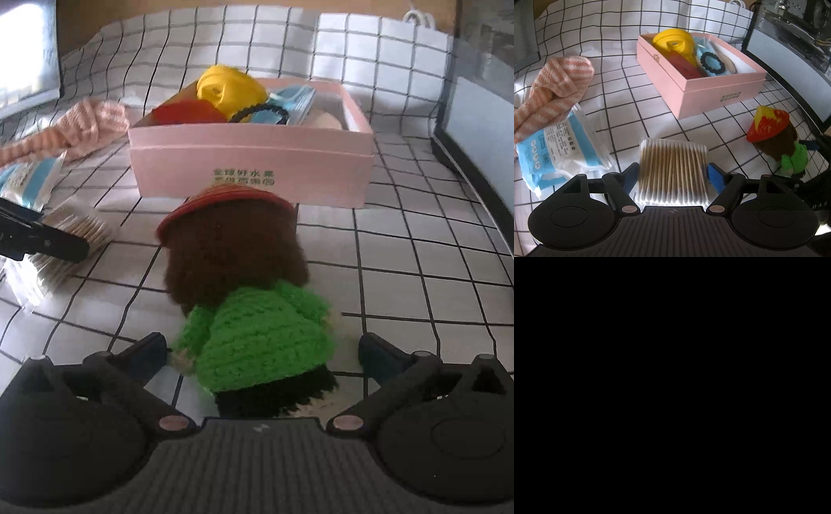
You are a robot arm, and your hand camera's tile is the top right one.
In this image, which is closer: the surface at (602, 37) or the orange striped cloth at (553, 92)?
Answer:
I'd say the orange striped cloth at (553, 92).
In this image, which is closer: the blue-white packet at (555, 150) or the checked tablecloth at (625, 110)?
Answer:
I'd say the blue-white packet.
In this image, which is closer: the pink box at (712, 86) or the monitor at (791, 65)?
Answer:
I'd say the pink box.
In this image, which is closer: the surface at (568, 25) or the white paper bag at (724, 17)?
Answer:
I'd say the surface at (568, 25).
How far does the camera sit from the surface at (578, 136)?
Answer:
That's 14.2 cm.
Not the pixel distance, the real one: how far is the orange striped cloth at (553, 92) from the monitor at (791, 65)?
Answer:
My estimate is 52.4 cm.
